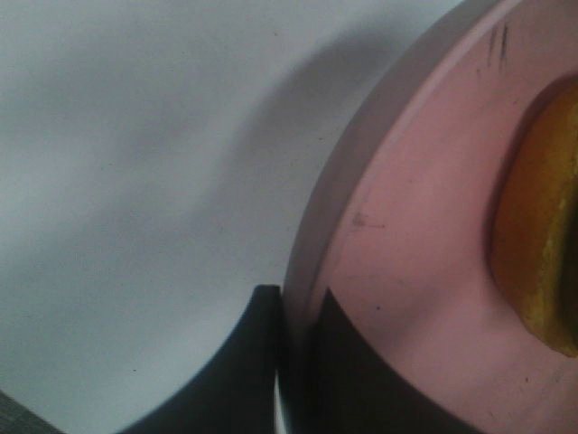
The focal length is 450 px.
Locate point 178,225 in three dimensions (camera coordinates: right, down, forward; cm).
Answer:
(-5.2, 1.2, 21.1)

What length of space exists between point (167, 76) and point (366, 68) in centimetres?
11.0

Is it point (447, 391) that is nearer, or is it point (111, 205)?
point (447, 391)

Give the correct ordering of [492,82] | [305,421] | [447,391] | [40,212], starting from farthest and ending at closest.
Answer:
1. [40,212]
2. [447,391]
3. [492,82]
4. [305,421]

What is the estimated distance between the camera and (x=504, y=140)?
5.29 inches

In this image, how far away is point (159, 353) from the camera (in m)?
0.23

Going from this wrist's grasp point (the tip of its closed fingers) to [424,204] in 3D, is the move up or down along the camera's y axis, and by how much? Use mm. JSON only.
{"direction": "up", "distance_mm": 30}

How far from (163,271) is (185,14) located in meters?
0.12

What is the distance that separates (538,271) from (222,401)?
10.7cm

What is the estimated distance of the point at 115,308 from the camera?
0.21m

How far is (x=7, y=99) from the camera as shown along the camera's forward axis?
161mm

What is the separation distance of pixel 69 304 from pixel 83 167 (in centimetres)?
6.0

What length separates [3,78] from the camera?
0.520 ft

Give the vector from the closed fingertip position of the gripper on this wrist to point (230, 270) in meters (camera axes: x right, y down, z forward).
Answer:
(-0.031, 0.006, 0.115)

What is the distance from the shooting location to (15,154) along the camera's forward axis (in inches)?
6.59

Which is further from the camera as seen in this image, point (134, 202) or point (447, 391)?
point (134, 202)

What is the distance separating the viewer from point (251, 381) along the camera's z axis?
0.07 m

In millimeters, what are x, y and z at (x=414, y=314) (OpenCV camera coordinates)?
(38, 34, 135)

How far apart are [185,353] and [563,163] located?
191 millimetres

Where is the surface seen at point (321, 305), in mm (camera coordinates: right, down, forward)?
(7, 24, 100)

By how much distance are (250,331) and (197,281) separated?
0.14m

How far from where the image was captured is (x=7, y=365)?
0.621 feet

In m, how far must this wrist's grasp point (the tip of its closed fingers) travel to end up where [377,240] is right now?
0.03

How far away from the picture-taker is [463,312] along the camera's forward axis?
0.14 metres

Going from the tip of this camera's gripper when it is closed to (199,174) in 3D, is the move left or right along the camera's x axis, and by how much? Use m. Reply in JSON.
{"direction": "left", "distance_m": 0.042}

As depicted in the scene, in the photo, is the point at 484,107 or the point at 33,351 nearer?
the point at 484,107

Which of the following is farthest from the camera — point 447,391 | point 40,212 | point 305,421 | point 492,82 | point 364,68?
point 364,68
